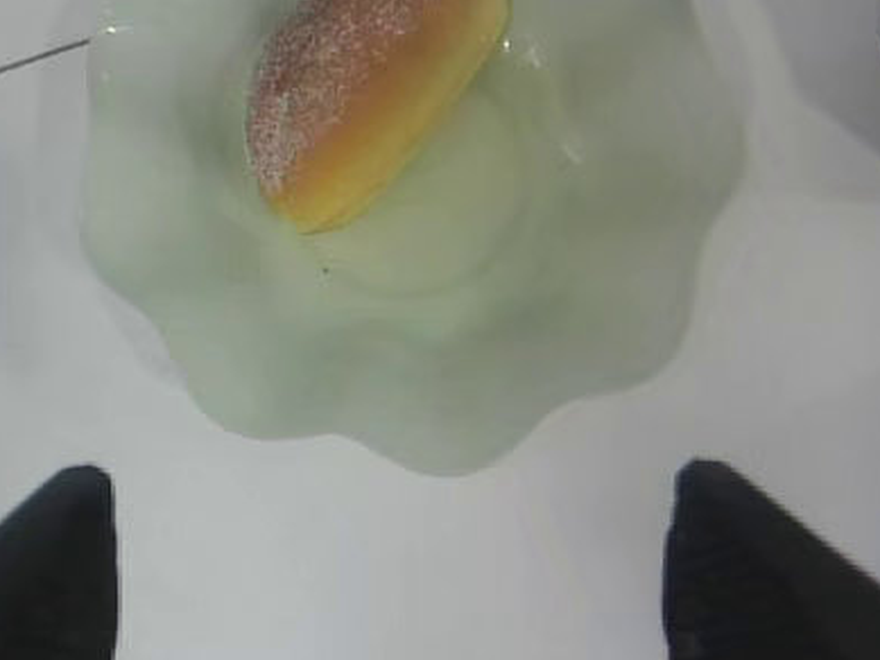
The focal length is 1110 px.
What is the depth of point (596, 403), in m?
0.399
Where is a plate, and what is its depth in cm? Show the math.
Location: (516, 281)
Edge pixels: (92, 80), (718, 210)
Span in pixels = √((718 − 92)² + (210 − 80)²) = 639 px
True span ≈ 21.2 cm
Distance from the camera = focal length × true span / span in pixels = 1110 × 21.2 / 639 = 36.8 cm
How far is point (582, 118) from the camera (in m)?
0.409
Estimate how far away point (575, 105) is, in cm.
41.1
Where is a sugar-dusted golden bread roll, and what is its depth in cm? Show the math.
Location: (381, 48)
Edge pixels: (294, 11), (433, 127)
Span in pixels = √((433 − 294)² + (127 − 11)²) = 181 px
True span ≈ 6.1 cm
Distance from the camera = focal length × true span / span in pixels = 1110 × 6.1 / 181 = 37.4 cm
